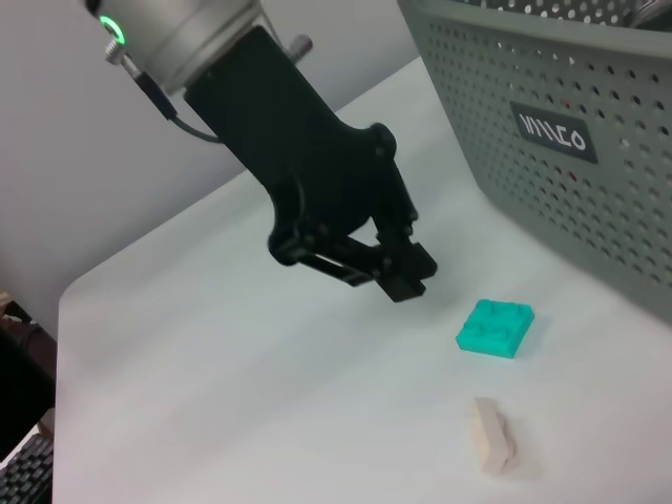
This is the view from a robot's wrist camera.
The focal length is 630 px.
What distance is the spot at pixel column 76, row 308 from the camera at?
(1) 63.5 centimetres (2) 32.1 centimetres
1
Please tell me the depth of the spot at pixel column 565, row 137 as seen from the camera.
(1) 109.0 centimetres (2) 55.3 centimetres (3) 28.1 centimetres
3
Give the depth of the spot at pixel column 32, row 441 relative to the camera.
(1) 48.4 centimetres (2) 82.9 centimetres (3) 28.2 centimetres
2
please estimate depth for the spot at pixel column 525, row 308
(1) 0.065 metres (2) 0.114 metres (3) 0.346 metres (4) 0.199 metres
3
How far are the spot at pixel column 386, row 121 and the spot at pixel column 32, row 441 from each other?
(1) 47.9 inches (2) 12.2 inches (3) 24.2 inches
3
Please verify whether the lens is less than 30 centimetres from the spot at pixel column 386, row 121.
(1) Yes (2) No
2
